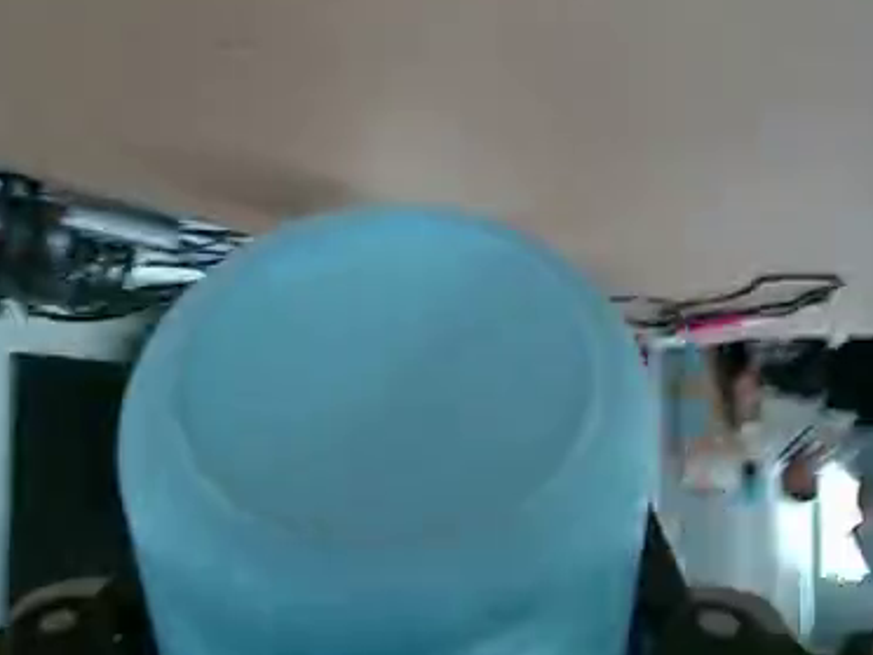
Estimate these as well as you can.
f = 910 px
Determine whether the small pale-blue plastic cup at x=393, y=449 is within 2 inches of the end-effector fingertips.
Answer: no
